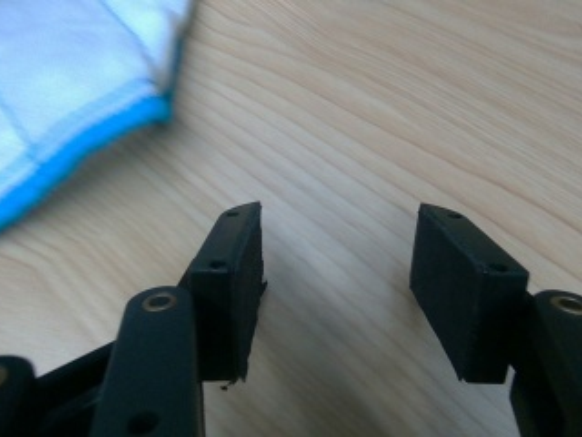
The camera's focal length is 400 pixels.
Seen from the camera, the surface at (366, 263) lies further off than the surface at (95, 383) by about 51 mm.
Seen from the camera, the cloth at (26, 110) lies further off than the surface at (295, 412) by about 31 mm.
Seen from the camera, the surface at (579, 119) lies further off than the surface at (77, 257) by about 24 mm.
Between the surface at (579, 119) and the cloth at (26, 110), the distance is 190 mm.
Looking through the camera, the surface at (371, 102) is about 146 mm away.
